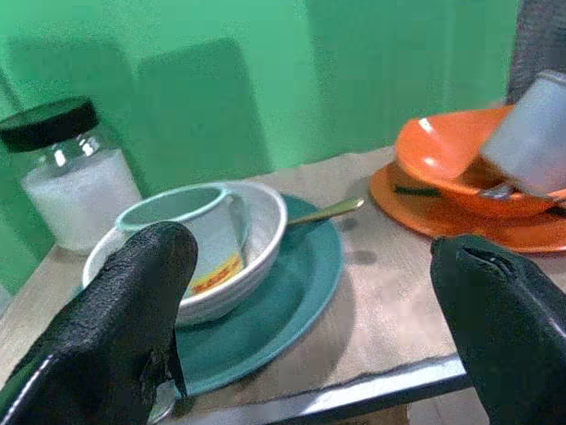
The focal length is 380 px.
The distance from the camera to the teal plate near (297, 286) is 29 cm.
Seen from the camera, the point at (117, 263) lies at a depth of 7 cm.
The distance from the camera to the point at (319, 189) is 45 cm.
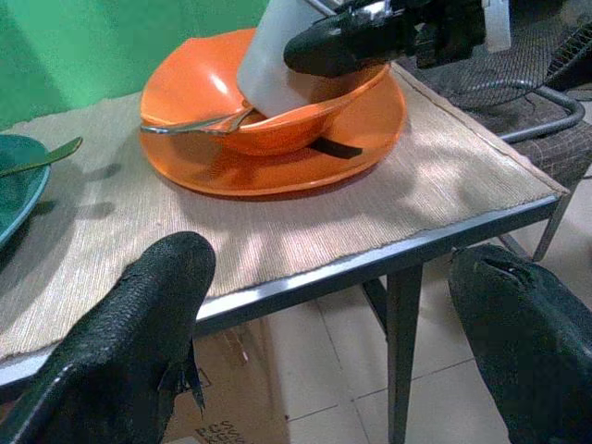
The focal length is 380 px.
The distance from the camera to the orange bowl near (212, 96) is 31 cm.
Seen from the camera, the point at (28, 361) lies at a depth of 20 cm.
The distance from the camera to the point at (384, 146) is 25 cm.
